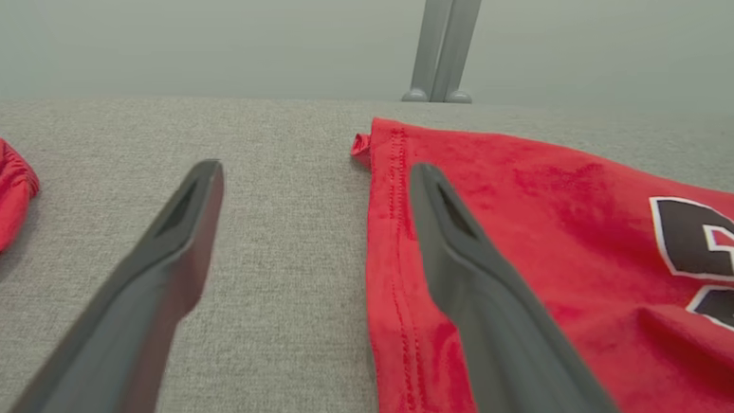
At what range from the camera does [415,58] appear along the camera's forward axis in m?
0.671

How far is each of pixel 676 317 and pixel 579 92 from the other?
2.062 feet

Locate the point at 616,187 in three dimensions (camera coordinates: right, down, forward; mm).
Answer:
(122, -11, 246)

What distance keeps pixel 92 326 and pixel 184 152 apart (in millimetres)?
246

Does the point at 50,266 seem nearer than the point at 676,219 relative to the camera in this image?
Yes

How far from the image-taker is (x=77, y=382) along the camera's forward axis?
58mm

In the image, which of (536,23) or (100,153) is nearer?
(100,153)

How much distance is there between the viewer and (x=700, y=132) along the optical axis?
40.5 centimetres

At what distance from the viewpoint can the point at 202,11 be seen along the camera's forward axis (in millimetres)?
580

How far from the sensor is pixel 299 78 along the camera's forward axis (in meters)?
0.663

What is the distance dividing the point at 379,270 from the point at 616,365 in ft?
0.307

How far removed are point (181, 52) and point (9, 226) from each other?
1.580ft

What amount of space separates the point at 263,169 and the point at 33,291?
0.456 feet

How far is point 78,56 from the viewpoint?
59.4 cm

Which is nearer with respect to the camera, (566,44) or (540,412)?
(540,412)

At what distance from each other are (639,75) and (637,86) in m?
0.019

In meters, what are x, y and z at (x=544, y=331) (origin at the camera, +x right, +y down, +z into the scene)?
(0.024, 0.017, 0.070)

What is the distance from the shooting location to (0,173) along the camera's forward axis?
0.215 meters

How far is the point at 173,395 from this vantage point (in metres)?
0.173

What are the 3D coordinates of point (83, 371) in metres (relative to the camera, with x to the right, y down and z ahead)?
(-0.038, 0.023, 0.060)

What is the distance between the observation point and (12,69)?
0.590 m

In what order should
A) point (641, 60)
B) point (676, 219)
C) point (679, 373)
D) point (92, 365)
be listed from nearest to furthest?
point (92, 365) → point (679, 373) → point (676, 219) → point (641, 60)

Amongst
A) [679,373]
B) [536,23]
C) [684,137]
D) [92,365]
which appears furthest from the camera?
[536,23]
